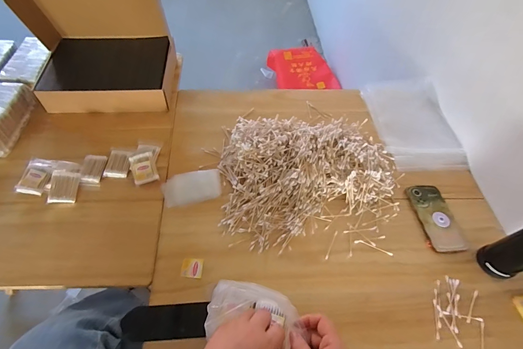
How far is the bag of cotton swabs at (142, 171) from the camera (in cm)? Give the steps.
Endpoints: (139, 153), (147, 184)
True span ≈ 7.8 cm
Span in the image = √((147 - 139)² + (184 - 153)²) = 32 px
Focal length ≈ 300 px
Distance = focal length · true span / span in the image = 300 · 7.8 / 32 = 73.1 cm
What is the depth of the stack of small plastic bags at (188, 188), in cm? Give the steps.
Endpoints: (162, 193), (221, 181)
True span ≈ 14.4 cm
Span in the image = √((221 - 162)² + (193 - 181)²) = 60 px
Distance = focal length · true span / span in the image = 300 · 14.4 / 60 = 72.0 cm
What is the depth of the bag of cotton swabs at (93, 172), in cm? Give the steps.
Endpoints: (93, 155), (93, 186)
True span ≈ 7.8 cm
Span in the image = 186 - 155 = 31 px
Distance = focal length · true span / span in the image = 300 · 7.8 / 31 = 75.5 cm
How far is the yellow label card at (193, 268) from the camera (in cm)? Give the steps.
Endpoints: (181, 268), (203, 268)
True span ≈ 4.6 cm
Span in the image = 203 - 181 = 22 px
Distance = focal length · true span / span in the image = 300 · 4.6 / 22 = 62.7 cm
